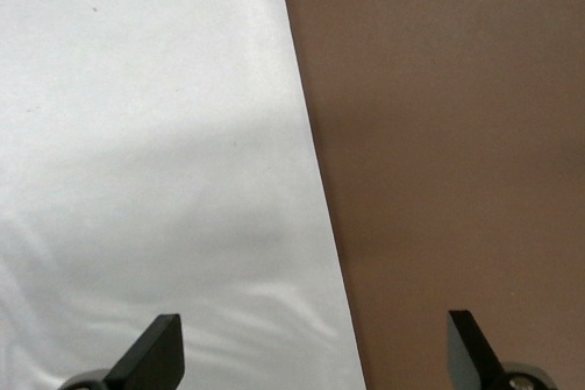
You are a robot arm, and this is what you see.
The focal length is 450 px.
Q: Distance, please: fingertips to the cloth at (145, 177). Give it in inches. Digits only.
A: 9.8
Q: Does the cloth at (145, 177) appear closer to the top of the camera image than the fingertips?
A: yes
